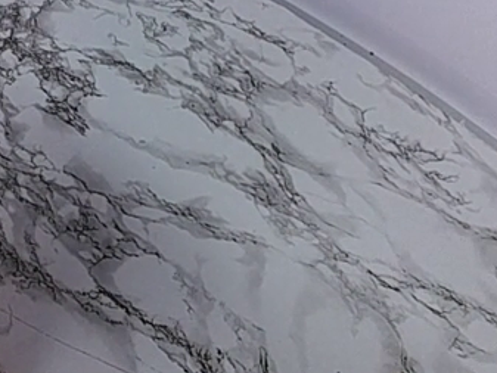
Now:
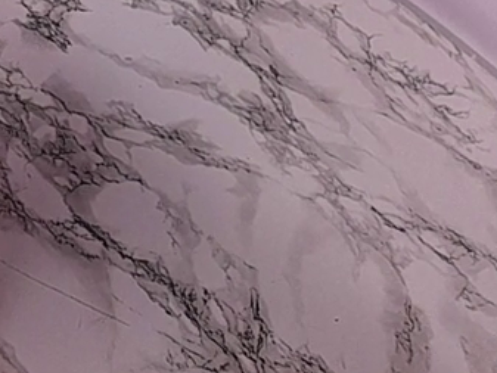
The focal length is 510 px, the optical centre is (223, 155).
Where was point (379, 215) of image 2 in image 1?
[375, 277]
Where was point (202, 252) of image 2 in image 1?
[215, 317]
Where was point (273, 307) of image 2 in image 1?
[280, 363]
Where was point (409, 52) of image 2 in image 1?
[400, 123]
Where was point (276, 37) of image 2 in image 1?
[277, 116]
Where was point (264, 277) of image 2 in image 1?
[272, 337]
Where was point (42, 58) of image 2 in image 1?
[62, 141]
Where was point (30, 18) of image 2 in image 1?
[49, 103]
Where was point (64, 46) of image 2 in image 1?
[82, 130]
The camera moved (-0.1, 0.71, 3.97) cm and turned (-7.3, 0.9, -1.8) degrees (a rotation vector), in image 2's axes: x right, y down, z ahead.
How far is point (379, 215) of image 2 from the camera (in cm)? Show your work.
Match in image 1: (375, 277)
Lens distortion: too large to triangulate
Depth by eye ≈ 35.0 cm
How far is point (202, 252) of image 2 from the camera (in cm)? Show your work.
Match in image 1: (215, 317)
Lens distortion: too large to triangulate
Depth by eye ≈ 32.1 cm
